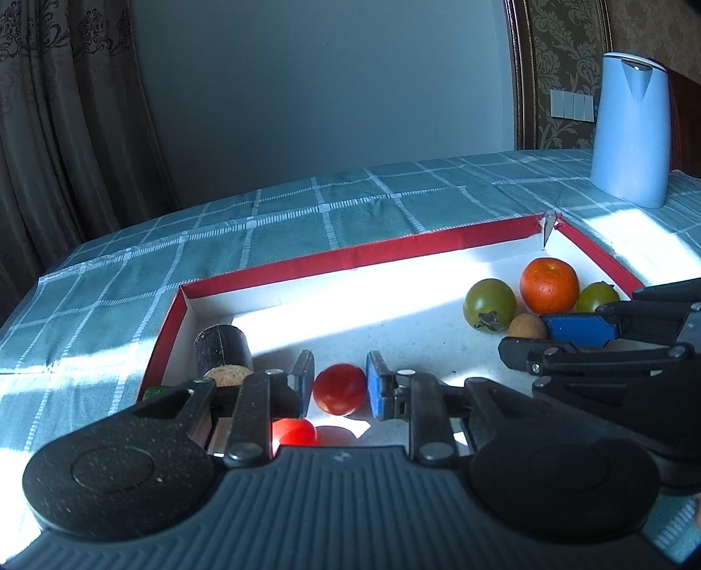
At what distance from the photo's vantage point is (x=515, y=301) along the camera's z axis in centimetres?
18.3

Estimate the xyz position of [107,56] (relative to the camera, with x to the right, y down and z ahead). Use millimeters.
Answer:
(-801, -758, 699)

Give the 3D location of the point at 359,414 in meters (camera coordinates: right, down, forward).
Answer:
(0.009, 0.071, 0.160)

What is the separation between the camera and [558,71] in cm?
68.3

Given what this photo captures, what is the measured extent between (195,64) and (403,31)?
701 mm

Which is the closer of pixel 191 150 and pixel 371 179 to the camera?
pixel 371 179

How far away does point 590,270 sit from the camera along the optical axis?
0.208 meters

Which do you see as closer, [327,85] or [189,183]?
[327,85]

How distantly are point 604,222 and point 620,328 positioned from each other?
0.263 m

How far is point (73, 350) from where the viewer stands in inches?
8.92

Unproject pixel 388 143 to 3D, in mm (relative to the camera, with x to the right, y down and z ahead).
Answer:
(153, -441, 1003)

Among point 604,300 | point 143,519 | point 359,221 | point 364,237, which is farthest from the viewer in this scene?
point 359,221

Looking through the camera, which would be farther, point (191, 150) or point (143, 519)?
point (191, 150)

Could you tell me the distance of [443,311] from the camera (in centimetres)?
21.9

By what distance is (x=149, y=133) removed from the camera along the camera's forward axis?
3.204ft

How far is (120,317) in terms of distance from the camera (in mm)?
264

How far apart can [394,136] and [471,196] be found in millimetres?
699

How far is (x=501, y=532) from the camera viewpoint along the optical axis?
0.035m

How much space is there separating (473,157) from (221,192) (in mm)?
923

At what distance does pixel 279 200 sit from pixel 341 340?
0.308 m

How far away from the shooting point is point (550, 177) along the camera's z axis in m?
0.426

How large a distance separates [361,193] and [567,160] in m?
0.457

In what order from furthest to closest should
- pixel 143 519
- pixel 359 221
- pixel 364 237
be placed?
pixel 359 221, pixel 364 237, pixel 143 519
